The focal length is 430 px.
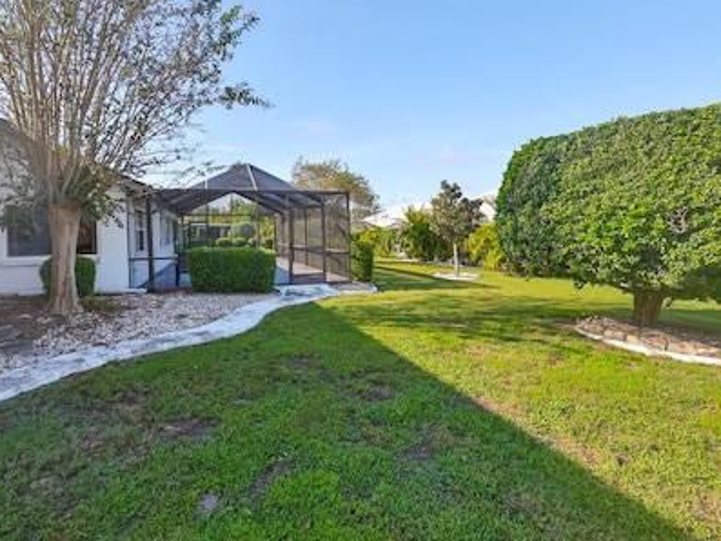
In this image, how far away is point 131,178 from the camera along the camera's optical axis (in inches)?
290

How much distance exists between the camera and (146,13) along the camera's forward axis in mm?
6250

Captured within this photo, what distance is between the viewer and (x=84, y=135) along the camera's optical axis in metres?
6.37

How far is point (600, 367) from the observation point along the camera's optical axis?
5.34m

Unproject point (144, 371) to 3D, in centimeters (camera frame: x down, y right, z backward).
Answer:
(107, -238, -445)

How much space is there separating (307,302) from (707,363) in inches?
253

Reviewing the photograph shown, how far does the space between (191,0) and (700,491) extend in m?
8.55

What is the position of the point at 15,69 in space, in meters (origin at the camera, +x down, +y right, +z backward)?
(-3.07, -5.30, -5.61)

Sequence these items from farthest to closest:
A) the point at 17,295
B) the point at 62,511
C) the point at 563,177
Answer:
1. the point at 17,295
2. the point at 563,177
3. the point at 62,511

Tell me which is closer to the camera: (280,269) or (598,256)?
(598,256)

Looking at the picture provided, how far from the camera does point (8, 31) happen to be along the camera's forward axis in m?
5.35

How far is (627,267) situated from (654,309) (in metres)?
1.69

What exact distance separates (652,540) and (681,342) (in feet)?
15.2

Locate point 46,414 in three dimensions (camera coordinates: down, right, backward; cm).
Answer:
(119, -265, -336)

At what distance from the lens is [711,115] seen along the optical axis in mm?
5445

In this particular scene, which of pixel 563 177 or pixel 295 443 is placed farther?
pixel 563 177

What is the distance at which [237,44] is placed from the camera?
7.13 m

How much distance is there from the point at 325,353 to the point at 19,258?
7.84 metres

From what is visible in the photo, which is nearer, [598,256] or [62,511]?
[62,511]

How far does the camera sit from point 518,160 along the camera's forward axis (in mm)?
7446

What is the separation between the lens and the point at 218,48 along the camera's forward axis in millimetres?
6954

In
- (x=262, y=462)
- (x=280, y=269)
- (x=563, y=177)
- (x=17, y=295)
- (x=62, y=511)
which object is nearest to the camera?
(x=62, y=511)

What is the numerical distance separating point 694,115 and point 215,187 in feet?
32.2
